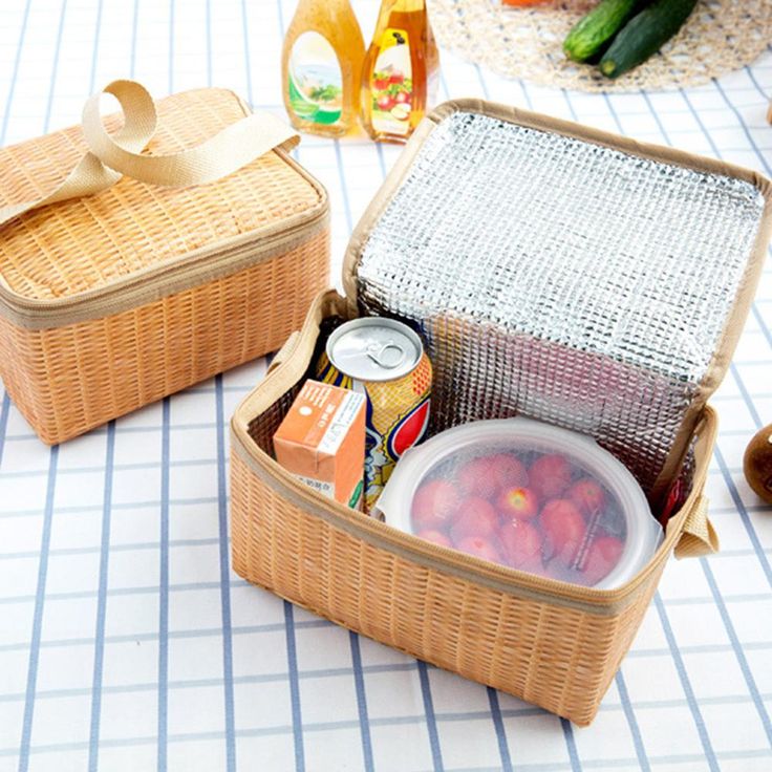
To pick up the aluminum soda can at (384, 388), how wide is it across (centimetres)? No need to be exact.
6cm

Looking at the picture, what's the actual width of the orange juice box at (325, 441) (centimetres)? No need to be exact.
5cm

Give me a length estimate for the plastic food container at (526, 501). Report lengths in centimetres. No need to be exact.
15cm

